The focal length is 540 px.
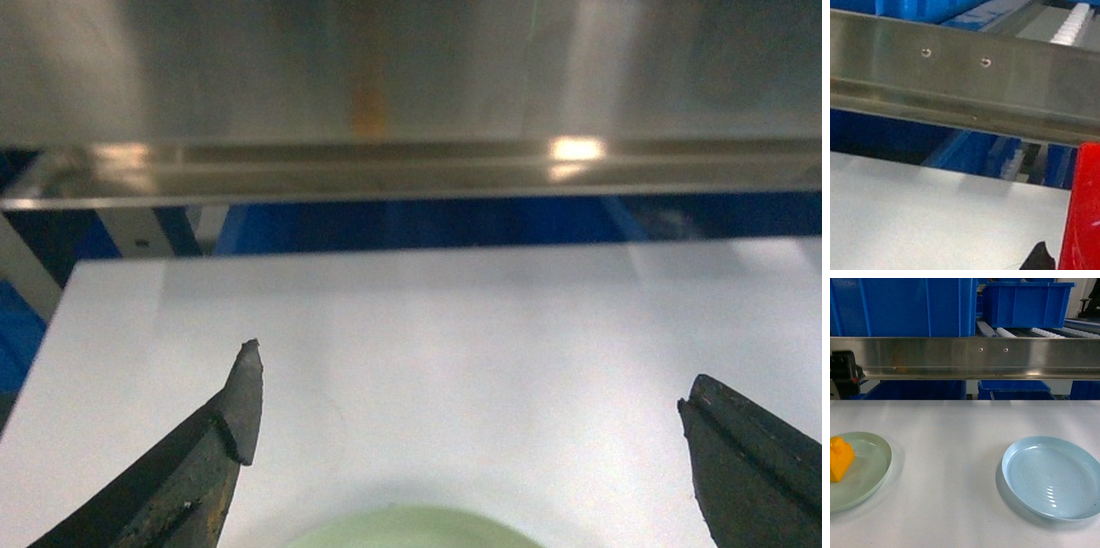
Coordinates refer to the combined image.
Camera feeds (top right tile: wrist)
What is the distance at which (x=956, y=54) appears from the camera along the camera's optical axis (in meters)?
0.518

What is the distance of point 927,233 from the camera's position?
53.9 cm

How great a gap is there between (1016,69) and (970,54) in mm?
44

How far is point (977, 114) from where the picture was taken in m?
0.541

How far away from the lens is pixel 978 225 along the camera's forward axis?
548mm

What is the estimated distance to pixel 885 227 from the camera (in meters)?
0.546

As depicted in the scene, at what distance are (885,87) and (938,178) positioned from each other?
0.404 ft

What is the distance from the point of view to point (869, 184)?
604 millimetres

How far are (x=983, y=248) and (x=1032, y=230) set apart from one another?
0.056m

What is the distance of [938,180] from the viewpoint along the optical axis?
61.2 centimetres

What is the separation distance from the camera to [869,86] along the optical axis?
0.556 meters

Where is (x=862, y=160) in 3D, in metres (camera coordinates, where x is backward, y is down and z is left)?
(-0.644, 0.029, 0.111)

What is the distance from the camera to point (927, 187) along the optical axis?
0.602 m

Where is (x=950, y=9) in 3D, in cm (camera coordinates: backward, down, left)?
(-63.4, -14.4, 1.5)

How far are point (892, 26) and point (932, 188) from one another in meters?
0.179

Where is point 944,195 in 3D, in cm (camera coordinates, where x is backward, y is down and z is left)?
(-59.0, 6.4, 2.0)
